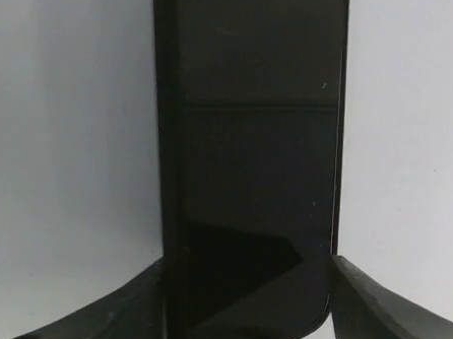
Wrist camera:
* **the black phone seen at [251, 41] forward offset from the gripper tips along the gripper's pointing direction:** 5 centimetres
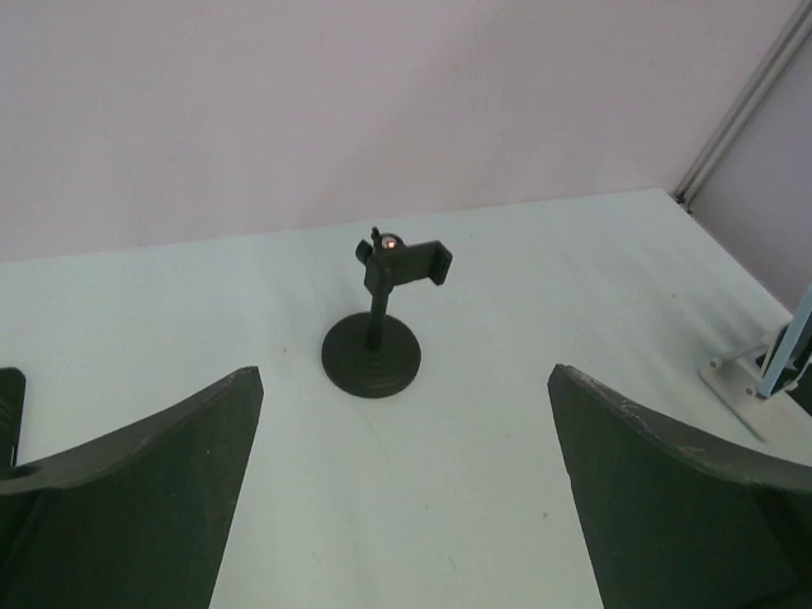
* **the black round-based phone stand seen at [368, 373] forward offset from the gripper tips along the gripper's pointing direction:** 21 centimetres
